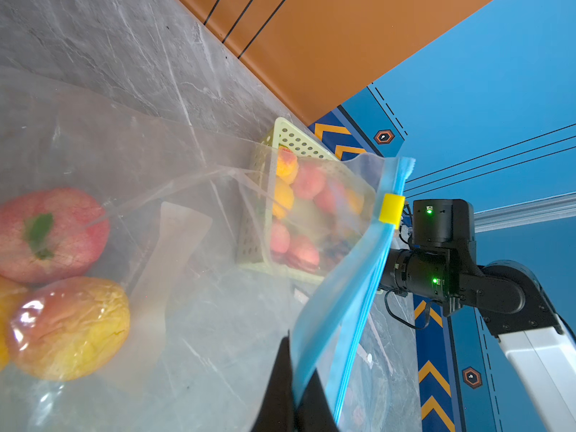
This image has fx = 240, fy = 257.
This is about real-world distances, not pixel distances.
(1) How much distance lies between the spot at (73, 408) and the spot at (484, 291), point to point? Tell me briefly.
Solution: Roughly 40.4 cm.
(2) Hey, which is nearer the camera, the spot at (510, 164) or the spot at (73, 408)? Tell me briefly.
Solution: The spot at (73, 408), I think.
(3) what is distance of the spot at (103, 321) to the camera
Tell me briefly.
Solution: 20.8 cm.
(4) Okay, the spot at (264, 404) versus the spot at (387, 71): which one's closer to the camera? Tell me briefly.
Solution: The spot at (264, 404), I think.
